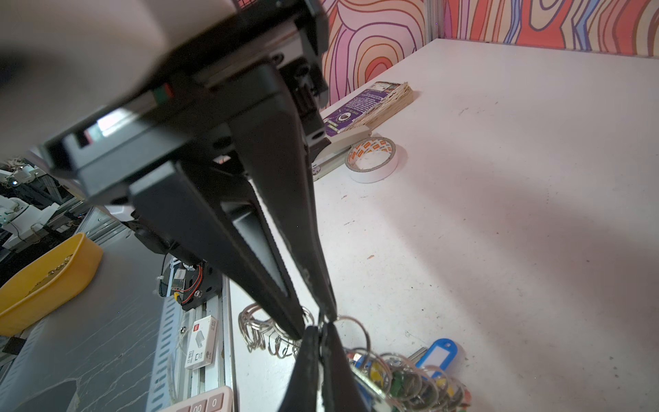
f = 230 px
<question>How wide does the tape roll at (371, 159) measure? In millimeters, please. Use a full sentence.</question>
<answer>To grasp the tape roll at (371, 159), the gripper must open about 86 mm.</answer>
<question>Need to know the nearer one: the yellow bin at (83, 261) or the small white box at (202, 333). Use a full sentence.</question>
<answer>The yellow bin at (83, 261) and the small white box at (202, 333) differ in depth, and the closer of them is the small white box.</answer>
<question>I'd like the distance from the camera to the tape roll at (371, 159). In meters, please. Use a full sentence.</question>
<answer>Looking through the camera, the tape roll at (371, 159) is about 0.412 m away.</answer>
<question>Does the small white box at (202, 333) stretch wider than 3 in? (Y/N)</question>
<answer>N</answer>
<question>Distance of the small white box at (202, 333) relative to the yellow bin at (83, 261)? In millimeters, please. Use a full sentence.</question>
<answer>Measured in 3D, the distance from the yellow bin at (83, 261) to the small white box at (202, 333) is 440 mm.</answer>
